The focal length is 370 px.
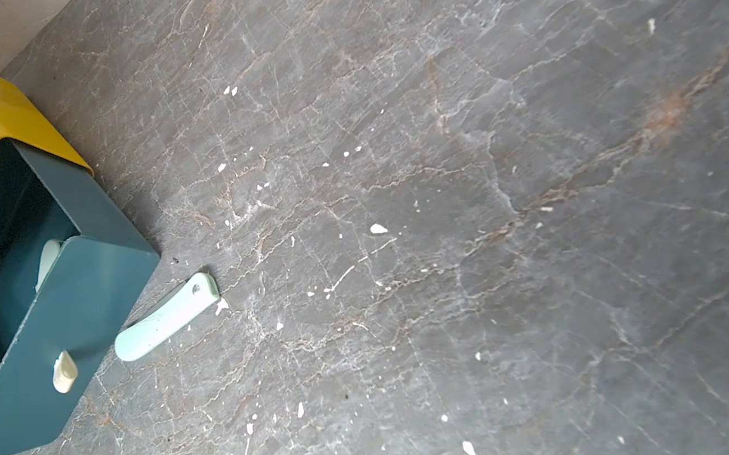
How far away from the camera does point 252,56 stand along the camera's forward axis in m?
0.261

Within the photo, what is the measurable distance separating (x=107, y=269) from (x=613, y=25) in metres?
0.296

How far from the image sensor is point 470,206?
0.629 ft

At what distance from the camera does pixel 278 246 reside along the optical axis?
0.223m

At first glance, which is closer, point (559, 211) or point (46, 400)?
point (559, 211)

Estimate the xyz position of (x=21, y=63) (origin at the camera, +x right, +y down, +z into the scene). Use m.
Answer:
(-0.400, -0.180, 0.391)

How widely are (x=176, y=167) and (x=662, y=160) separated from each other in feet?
0.904

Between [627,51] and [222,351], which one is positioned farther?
[222,351]

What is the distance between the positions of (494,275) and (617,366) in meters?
0.054

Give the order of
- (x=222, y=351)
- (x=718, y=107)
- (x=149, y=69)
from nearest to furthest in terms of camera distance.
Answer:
(x=718, y=107) → (x=222, y=351) → (x=149, y=69)

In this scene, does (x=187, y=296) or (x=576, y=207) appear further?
(x=187, y=296)

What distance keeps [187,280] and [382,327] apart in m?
0.141

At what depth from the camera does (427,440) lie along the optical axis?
174 millimetres

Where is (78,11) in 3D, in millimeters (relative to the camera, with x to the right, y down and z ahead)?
(-297, -209, 362)

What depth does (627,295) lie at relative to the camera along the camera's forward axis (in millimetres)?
165

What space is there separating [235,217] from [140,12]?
22.3 centimetres

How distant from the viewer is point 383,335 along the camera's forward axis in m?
0.191

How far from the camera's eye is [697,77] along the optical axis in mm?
175

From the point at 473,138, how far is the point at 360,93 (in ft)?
0.230

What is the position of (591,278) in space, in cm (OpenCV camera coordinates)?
(9.1, 2.1, 17.0)

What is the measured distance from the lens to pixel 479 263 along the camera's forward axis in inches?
7.26

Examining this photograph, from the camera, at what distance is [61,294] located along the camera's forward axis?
0.203m

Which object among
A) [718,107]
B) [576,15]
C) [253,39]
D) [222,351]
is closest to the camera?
[718,107]
